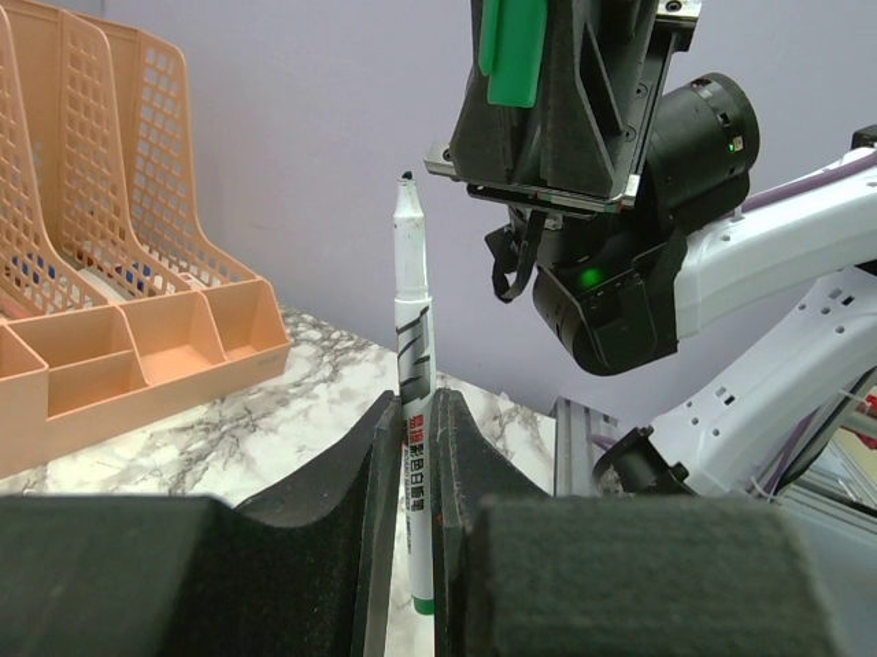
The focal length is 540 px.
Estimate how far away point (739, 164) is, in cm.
27.8
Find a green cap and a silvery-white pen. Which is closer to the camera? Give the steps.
Green cap: pixel (513, 23), depth ≈ 11.4 cm
Silvery-white pen: pixel (415, 355), depth ≈ 14.1 cm
Comparison: 11.4 < 14.1
Closer to the camera: green cap
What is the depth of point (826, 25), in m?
0.529
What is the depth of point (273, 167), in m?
0.709
